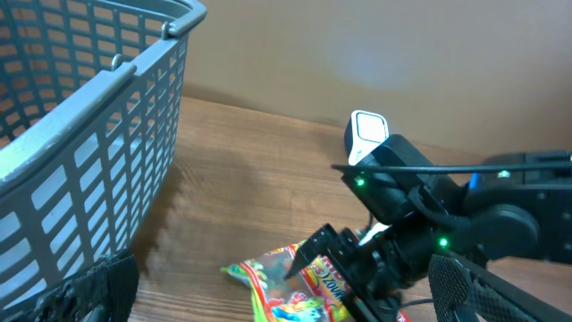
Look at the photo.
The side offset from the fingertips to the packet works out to 18 mm to the right.
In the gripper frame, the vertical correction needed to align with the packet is 245 mm down.
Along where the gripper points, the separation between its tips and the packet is 181 mm.
